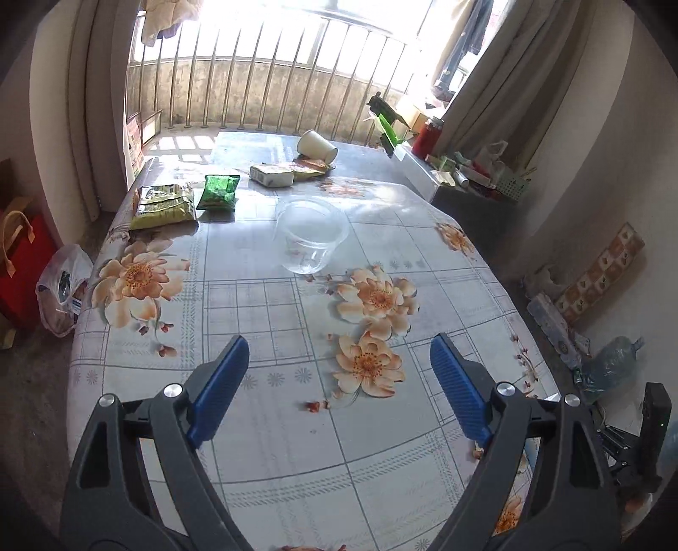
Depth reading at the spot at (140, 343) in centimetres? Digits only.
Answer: 17.1
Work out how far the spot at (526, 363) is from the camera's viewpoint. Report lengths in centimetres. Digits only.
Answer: 28.4
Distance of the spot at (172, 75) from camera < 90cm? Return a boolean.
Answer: False
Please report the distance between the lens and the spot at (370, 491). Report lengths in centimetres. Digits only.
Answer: 14.9
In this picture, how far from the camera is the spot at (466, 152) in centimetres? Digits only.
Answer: 105.5
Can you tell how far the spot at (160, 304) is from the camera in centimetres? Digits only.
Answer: 20.3
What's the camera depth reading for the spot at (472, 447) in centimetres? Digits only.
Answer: 19.0
